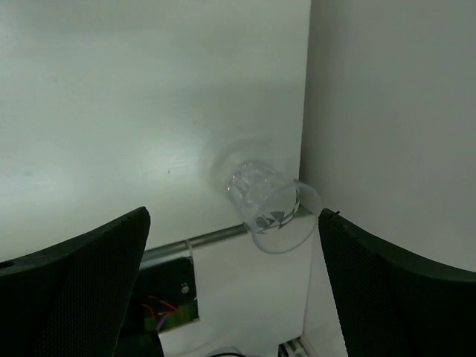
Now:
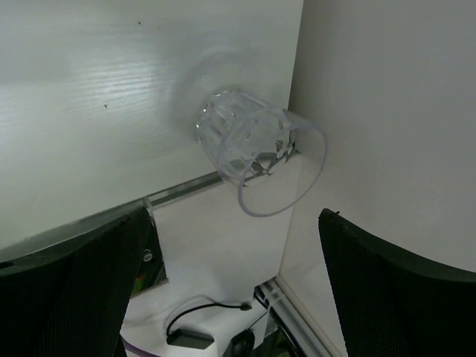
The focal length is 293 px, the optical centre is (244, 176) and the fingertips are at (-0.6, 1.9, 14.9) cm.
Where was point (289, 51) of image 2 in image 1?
[296, 137]
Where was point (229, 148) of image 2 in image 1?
[248, 200]
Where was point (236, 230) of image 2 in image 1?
[259, 278]
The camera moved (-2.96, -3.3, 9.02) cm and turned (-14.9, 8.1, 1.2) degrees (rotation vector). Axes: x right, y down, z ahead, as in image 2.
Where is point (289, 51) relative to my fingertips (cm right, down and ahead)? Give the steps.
Match in image 1: (296, 137)
Lens distortion: small
Without the rotation = (296, 137) rotated by (14.9, -8.1, -1.2) degrees = (254, 55)
Shift in x = 254 - 289 = -35 px
Pixels from centre = 254 - 244 = 10 px
Depth = (focal length × move right - pixels from centre × move ahead) / shift = (293 × (-2.96) - 10 × 9.02) / (-35) = (-867.28 - 90.2) / (-35) = -957.48 / (-35) = 27.4 cm
Right of the camera = (x - centre x) × depth / focal length = (289 - 244) × 27.4 / 293 = 4.2 cm
Down from the camera = (y - centre y) × depth / focal length = (51 - 176) × 27.4 / 293 = -11.7 cm
From the fingertips = (right, down, depth) - fingertips = (4.2, -11.7, 27.4) - (-0.6, 1.9, 14.9) = (4.8, -13.6, 12.5) cm
Is that point where the fingertips would close? no
